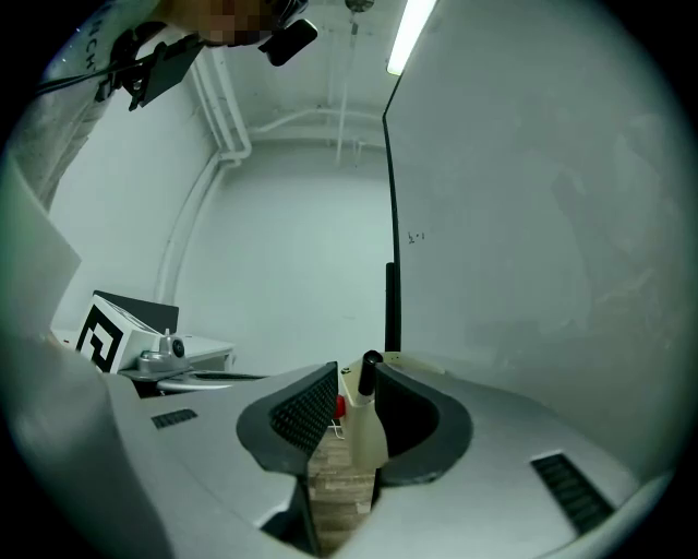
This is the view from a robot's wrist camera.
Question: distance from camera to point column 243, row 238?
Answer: 149 cm

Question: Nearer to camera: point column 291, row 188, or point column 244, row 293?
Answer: point column 244, row 293

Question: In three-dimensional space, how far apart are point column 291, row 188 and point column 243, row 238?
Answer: 76 cm

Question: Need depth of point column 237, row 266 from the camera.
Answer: 143 cm

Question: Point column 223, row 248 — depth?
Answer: 144 cm

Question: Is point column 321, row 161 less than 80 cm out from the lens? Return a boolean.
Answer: false

